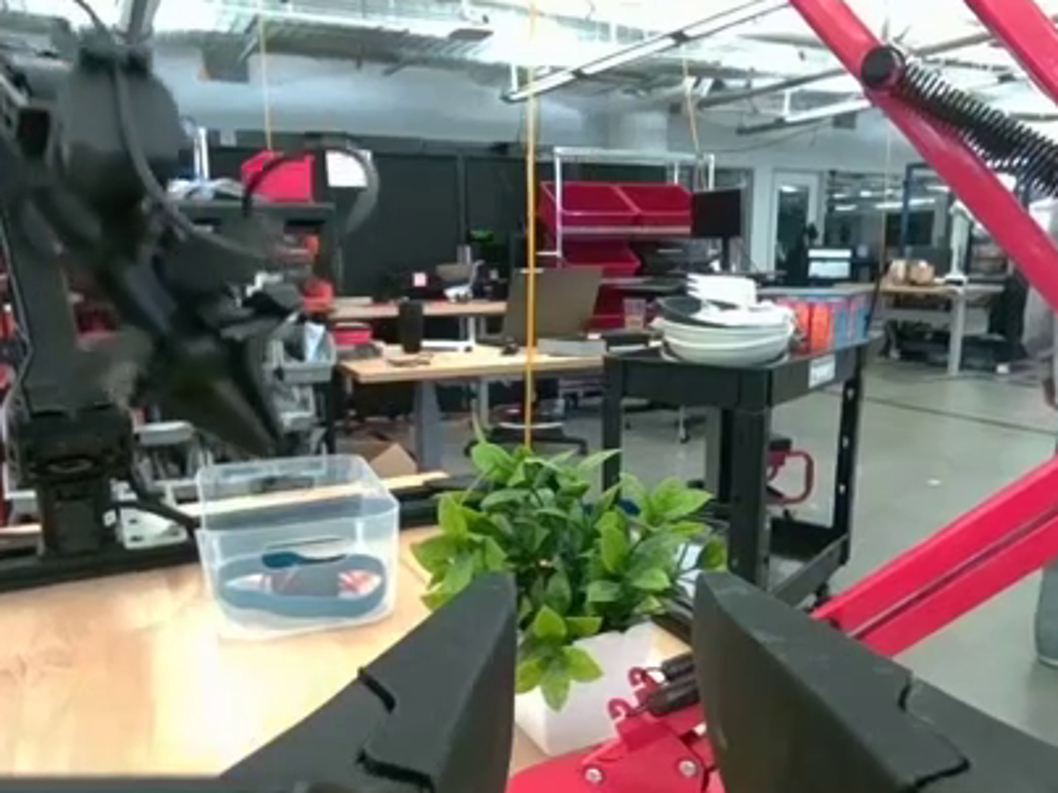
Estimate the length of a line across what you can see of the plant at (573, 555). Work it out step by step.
Physical size ≈ 11.0 cm
Endpoints: (474, 458), (641, 621)
Size in the image = sqrt((641 - 474)^2 + (621 - 458)^2) = 233 px
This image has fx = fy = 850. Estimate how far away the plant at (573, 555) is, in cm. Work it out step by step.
Distance = focal length * physical size / size in the image = 850 * 11.0 / 233 = 40.1 cm
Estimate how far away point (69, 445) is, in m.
0.654
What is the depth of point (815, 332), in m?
2.120
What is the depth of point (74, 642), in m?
0.559
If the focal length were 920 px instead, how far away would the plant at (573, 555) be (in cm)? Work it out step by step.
Distance = focal length * physical size / size in the image = 920 * 11.0 / 233 = 43.4 cm
